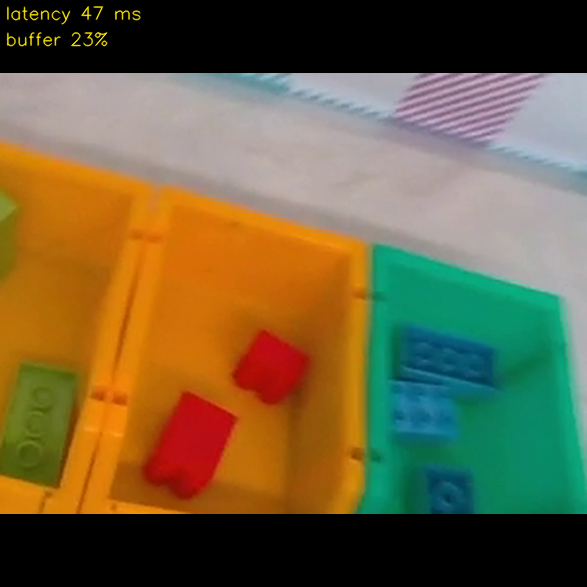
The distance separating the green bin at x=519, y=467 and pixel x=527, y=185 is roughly 26.5 cm.
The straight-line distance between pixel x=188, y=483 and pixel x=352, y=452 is 8.2 cm.
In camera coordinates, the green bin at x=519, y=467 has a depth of 43.7 cm.
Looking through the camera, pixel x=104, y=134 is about 50.1 cm away.
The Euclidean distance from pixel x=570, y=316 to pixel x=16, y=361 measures 38.3 cm.
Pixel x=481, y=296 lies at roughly 44.6 cm from the camera.
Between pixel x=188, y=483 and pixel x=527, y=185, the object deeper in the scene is pixel x=527, y=185.
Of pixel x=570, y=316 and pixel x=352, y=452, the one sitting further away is pixel x=570, y=316.
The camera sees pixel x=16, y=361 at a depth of 40.0 cm.
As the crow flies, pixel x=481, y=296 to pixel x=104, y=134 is 26.1 cm.
